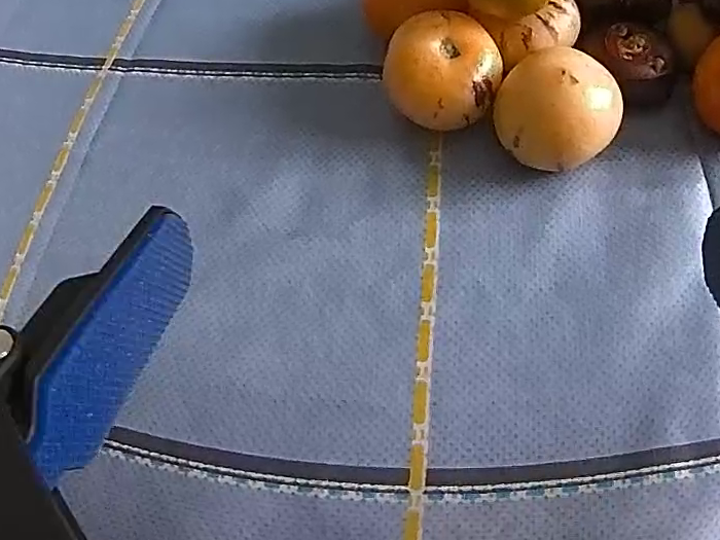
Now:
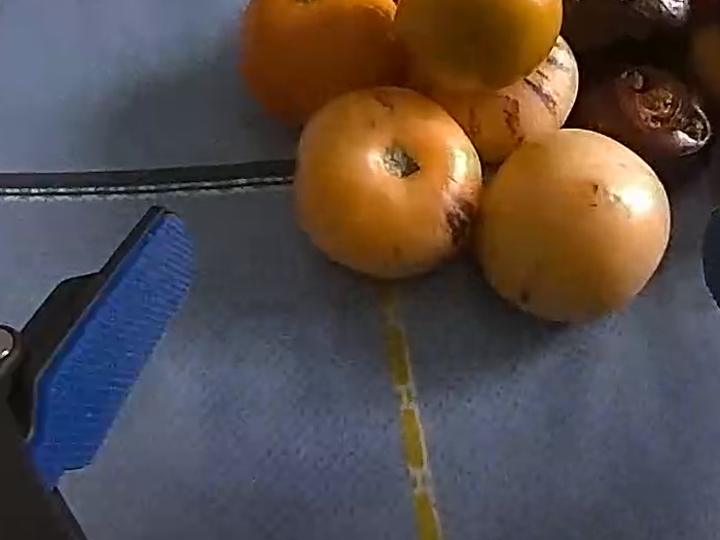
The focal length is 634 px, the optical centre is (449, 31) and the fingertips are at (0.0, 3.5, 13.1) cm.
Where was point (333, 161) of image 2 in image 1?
[408, 46]
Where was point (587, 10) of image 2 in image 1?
out of view
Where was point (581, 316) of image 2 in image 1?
[551, 166]
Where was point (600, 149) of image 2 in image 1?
[573, 55]
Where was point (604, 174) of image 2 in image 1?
[570, 65]
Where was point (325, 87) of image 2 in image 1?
[411, 12]
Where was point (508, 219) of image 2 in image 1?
[510, 92]
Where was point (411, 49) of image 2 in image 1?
out of view
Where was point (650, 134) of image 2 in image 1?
[622, 62]
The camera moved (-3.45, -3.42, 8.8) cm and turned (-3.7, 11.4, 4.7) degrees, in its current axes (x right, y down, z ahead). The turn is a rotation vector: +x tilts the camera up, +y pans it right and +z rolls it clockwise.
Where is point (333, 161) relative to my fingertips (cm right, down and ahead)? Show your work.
Same point in image 1: (408, 46)
Lens distortion: small
With the camera's turn undone = (408, 46) rotated by (3.7, -11.4, -4.7) degrees = (278, 13)
Disparity in y = 13 - 161 = -148 px
Pixels from centre = 13 - 31 = -18 px
Depth = (focal length * move down - pixels from centre * move ahead) / disparity = (634 * (-3.42) - (-18) * 8.8) / (-148) = (-2168.28 - (-158.4)) / (-148) = -2009.88 / (-148) = 13.6 cm
Right of the camera ≈ -2.6 cm
Down from the camera ≈ 2.9 cm
Offset = (right, down, depth) - fingertips = (-2.6, 2.9, 13.6) - (0.0, 3.5, 13.1) = (-2.6, -0.6, 0.5) cm
Would closing now pinch that exact spot? maybe
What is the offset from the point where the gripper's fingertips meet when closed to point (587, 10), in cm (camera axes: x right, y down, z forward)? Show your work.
Same point in image 1: out of view, so can't triangulate
Estimated depth ≈ 17.7 cm
Right of the camera = (x - centre x) * depth / focal length = (587 - 449) * 17.7 / 634 = 3.9 cm
Down from the camera = (y - centre y) * depth / focal length = (10 - 31) * 17.7 / 634 = -0.6 cm
Offset = (right, down, depth) - fingertips = (3.9, -0.6, 17.7) - (0.0, 3.5, 13.1) = (3.9, -4.1, 4.6) cm
Would closing now pinch that exact spot? no
